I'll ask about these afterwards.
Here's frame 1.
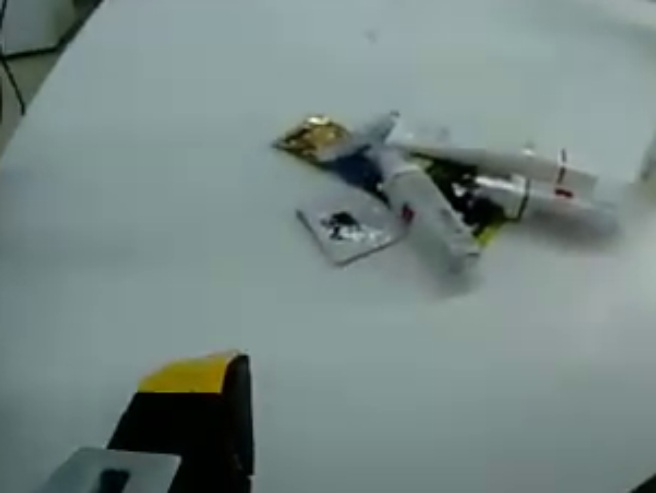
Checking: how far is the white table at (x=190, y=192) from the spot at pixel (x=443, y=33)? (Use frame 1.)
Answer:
Around 0.476 m.
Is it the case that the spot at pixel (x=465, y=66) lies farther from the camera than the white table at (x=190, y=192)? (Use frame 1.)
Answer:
Yes
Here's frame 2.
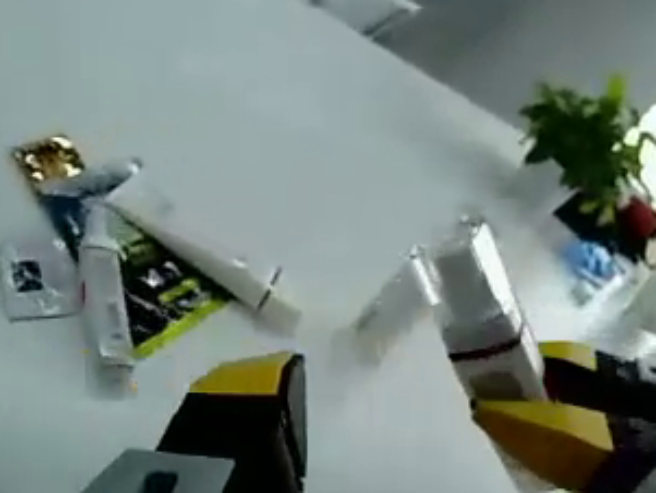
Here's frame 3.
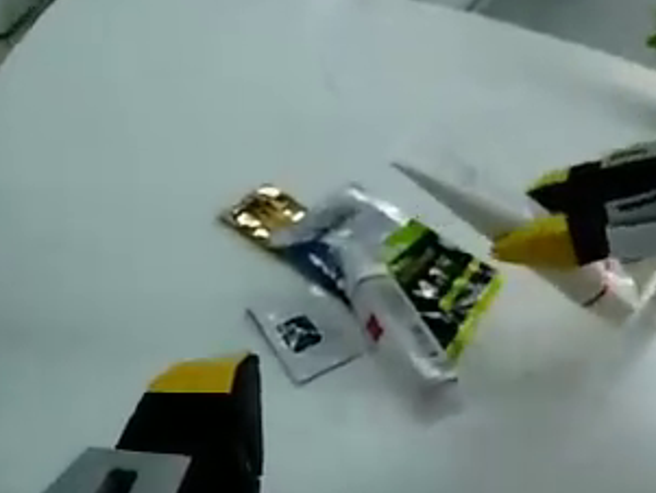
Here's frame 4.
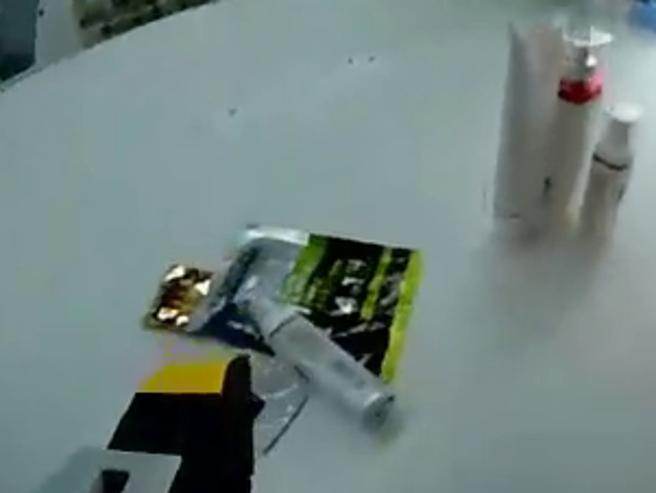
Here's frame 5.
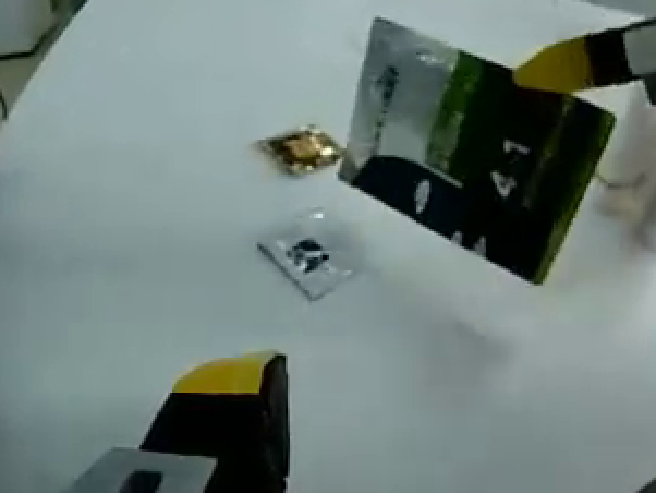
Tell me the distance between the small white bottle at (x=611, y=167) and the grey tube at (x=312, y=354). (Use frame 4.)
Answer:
Best guess: 0.243 m.
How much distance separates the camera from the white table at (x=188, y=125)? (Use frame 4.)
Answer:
Close to 0.559 m.
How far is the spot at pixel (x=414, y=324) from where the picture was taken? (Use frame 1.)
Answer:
That's 0.276 m.
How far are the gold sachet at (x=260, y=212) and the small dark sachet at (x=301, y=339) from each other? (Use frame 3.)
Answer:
~0.117 m
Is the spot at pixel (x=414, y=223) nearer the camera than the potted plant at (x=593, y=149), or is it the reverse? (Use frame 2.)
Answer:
The spot at pixel (x=414, y=223), it seems.
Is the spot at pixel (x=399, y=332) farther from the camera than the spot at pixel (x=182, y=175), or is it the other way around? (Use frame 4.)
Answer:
That's the spot at pixel (x=182, y=175).
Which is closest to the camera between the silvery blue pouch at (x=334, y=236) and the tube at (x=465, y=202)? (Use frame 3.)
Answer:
The tube sits closer.
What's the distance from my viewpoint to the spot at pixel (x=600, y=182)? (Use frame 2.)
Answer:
Its depth is about 0.899 m.
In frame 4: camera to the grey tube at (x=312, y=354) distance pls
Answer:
Maybe 0.278 m.
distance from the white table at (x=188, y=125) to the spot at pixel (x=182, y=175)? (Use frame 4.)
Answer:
~0.109 m
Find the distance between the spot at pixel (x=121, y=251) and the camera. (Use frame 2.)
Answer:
Maybe 0.338 m.
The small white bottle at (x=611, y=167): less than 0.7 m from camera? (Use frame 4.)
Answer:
Yes
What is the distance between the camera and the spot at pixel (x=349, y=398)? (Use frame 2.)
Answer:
Looks like 0.375 m.
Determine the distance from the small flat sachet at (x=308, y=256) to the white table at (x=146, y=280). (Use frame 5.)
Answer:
They're about 0.112 m apart.
